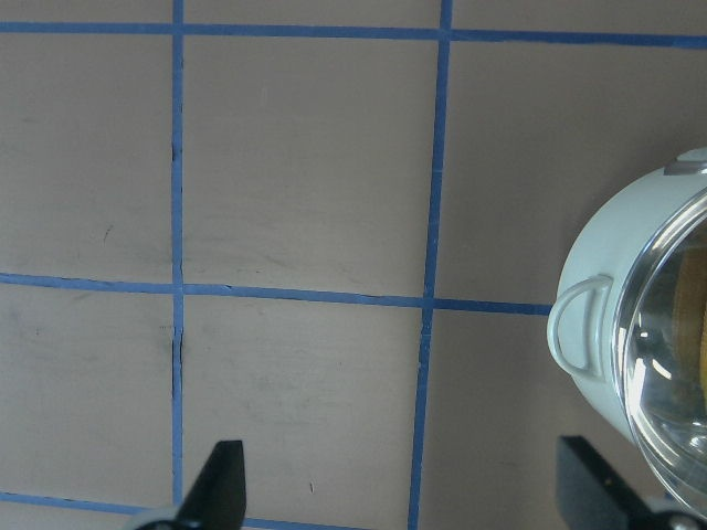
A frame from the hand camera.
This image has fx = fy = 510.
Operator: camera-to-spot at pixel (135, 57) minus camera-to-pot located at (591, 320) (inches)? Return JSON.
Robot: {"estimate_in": 4.5}
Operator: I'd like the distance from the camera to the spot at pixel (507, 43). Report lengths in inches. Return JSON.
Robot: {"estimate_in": 17.3}
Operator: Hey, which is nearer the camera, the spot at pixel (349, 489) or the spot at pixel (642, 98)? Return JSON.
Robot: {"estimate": "spot at pixel (642, 98)"}
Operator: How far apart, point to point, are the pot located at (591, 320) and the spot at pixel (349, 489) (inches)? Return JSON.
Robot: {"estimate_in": 11.5}
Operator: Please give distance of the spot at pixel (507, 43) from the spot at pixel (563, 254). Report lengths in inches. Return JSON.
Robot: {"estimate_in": 7.5}
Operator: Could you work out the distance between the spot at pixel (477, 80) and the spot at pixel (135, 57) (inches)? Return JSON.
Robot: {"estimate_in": 12.2}
